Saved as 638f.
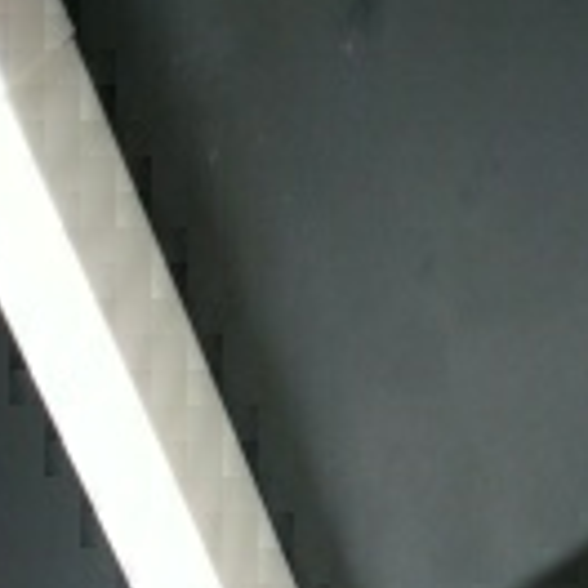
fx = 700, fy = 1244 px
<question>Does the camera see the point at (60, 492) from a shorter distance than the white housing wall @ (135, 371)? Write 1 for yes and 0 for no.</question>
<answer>0</answer>
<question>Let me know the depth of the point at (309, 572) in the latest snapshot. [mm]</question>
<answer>~206 millimetres</answer>
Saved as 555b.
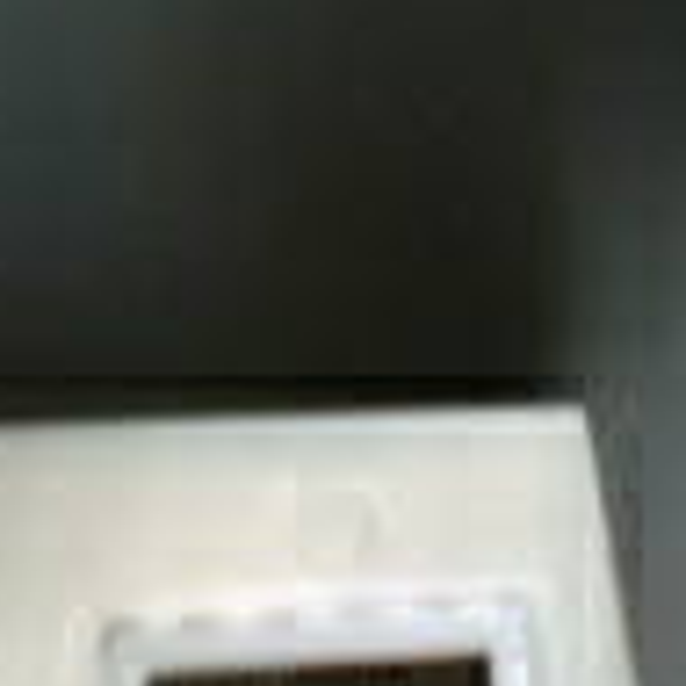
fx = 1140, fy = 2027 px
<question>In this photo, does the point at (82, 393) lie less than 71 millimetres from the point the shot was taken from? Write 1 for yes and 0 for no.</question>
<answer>0</answer>
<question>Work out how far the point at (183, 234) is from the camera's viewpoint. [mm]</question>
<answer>~96 millimetres</answer>
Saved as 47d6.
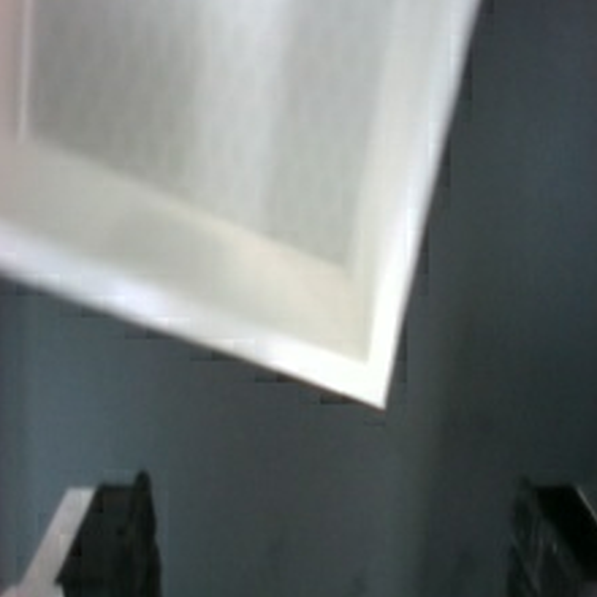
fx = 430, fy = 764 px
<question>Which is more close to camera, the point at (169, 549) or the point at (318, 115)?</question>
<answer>the point at (318, 115)</answer>
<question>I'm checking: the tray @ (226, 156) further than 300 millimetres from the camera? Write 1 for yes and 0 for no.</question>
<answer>0</answer>
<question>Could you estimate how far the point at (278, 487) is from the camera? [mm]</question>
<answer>~149 millimetres</answer>
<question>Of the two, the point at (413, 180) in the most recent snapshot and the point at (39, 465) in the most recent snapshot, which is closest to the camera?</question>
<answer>the point at (413, 180) in the most recent snapshot</answer>
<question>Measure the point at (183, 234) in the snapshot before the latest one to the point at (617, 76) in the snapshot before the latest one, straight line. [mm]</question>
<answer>~37 millimetres</answer>
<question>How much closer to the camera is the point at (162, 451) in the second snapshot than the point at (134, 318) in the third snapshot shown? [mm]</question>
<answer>47 millimetres</answer>
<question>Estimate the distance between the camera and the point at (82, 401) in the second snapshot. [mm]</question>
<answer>~100 millimetres</answer>
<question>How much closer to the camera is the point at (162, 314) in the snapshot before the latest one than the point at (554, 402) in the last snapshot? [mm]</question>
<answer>48 millimetres</answer>
